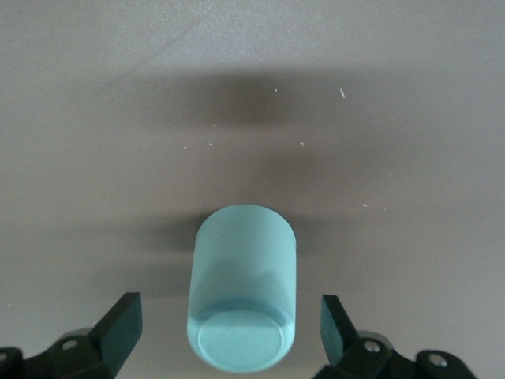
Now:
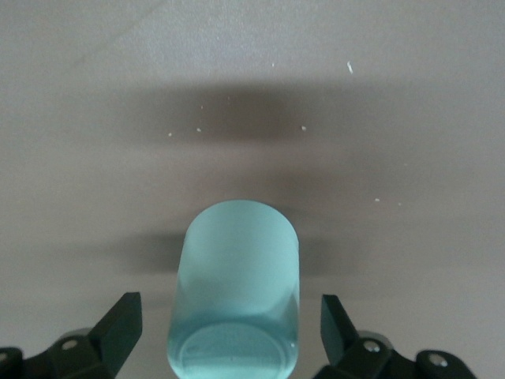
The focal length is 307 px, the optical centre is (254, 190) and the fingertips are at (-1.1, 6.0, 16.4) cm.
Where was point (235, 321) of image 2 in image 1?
[244, 309]
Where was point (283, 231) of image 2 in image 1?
[283, 233]
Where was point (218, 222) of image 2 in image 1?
[227, 225]
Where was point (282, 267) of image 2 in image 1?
[282, 264]
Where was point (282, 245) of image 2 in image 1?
[282, 245]
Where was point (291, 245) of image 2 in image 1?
[290, 245]
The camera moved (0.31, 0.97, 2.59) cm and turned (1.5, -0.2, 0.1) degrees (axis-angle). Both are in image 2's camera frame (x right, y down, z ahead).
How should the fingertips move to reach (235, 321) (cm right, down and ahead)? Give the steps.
Match in image 1: (244, 309)
Lens distortion: small
With the camera's turn undone = (244, 309) rotated by (-1.5, 0.2, -0.1) degrees = (245, 318)
Shift in x = 245 - 235 = 10 px
Pixels from centre = 245 - 254 = -9 px
Depth = (focal length * move right - pixels from centre * move ahead) / shift = (307 * 0.31 - (-9) * 2.59) / 10 = (95.17 - (-23.31)) / 10 = 118.48 / 10 = 11.8 cm
Right of the camera = (x - centre x) * depth / focal length = (235 - 254) * 11.8 / 307 = -0.7 cm
Down from the camera = (y - centre y) * depth / focal length = (321 - 190) * 11.8 / 307 = 5.0 cm
Offset = (right, down, depth) - fingertips = (-0.7, 5.0, 11.8) - (-1.1, 6.0, 16.4) = (0.4, -1.0, -4.6) cm
Between the fingers? maybe
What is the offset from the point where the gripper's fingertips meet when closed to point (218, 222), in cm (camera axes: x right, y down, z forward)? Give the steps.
Match in image 1: (227, 225)
Lens distortion: small, but the shift is too small to rely on once the turn is undone
Depth ~ 17.8 cm
Right of the camera = (x - centre x) * depth / focal length = (218 - 254) * 17.8 / 307 = -2.1 cm
Down from the camera = (y - centre y) * depth / focal length = (222 - 190) * 17.8 / 307 = 1.9 cm
Offset = (right, down, depth) - fingertips = (-2.1, 1.9, 17.8) - (-1.1, 6.0, 16.4) = (-1.0, -4.1, 1.4) cm
Between the fingers? no
